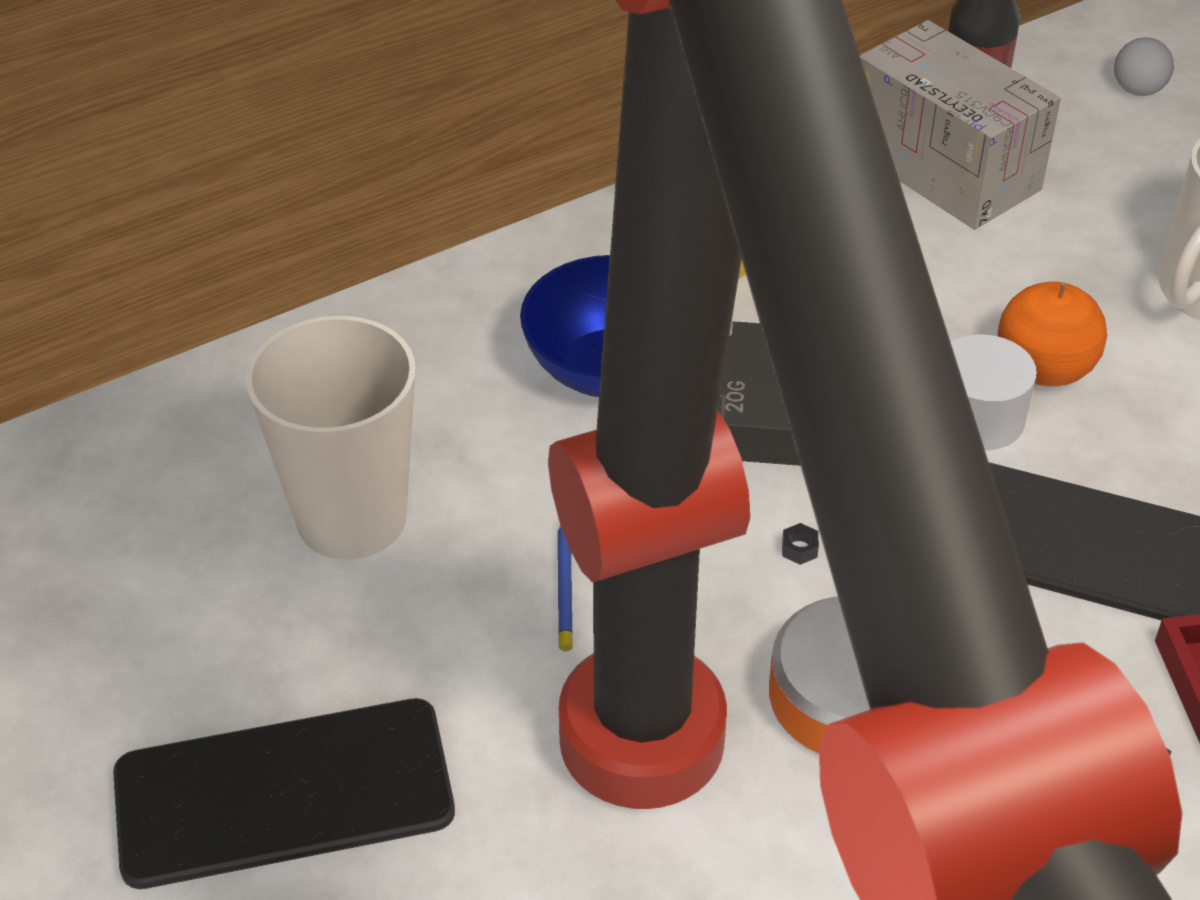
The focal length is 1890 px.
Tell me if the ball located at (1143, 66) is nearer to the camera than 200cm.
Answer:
Yes.
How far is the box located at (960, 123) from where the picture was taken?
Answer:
That's 119.0cm.
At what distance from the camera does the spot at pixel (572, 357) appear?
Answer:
Roughly 113.9cm from the viewpoint.
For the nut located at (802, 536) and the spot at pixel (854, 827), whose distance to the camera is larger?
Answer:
The nut located at (802, 536) is further away.
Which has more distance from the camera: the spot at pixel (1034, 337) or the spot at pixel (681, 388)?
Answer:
I think the spot at pixel (1034, 337).
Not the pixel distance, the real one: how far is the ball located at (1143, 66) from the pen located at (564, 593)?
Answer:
Approximately 59.9cm.
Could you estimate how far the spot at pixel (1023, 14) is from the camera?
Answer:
275.2cm from the camera.
